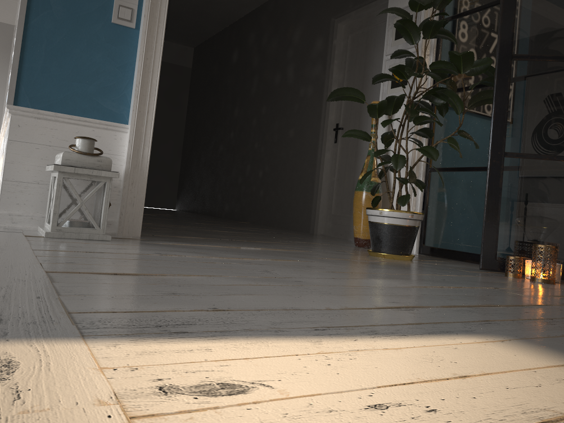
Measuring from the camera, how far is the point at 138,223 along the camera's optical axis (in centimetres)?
271

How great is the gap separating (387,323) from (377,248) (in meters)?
1.93

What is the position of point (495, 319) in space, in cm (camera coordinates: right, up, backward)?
(57, -29, -135)

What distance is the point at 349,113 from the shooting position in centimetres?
502

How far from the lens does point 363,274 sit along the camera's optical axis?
6.84ft

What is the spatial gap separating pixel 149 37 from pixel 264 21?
4.27m

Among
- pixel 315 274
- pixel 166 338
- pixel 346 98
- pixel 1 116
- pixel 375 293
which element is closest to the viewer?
pixel 166 338

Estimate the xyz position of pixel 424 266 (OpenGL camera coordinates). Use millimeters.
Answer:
(787, -302, -2783)

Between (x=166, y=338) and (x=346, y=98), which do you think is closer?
(x=166, y=338)

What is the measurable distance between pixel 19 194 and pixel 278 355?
209 cm

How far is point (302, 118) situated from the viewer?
218 inches

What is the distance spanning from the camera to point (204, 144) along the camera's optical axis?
317 inches

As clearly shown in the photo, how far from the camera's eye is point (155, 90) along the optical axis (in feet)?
8.91

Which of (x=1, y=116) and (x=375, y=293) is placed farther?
(x=1, y=116)

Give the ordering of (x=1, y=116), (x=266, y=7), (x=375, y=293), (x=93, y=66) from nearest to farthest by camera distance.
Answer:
1. (x=375, y=293)
2. (x=93, y=66)
3. (x=266, y=7)
4. (x=1, y=116)

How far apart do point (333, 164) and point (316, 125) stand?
48cm

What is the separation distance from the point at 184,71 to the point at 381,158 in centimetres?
666

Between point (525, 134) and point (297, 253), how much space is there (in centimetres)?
142

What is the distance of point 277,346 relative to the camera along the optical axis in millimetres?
873

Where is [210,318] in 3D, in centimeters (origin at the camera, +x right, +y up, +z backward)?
(-15, -22, -103)

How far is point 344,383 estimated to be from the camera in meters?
0.72

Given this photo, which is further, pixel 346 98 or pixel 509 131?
pixel 346 98

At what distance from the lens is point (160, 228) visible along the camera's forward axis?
3.62 m
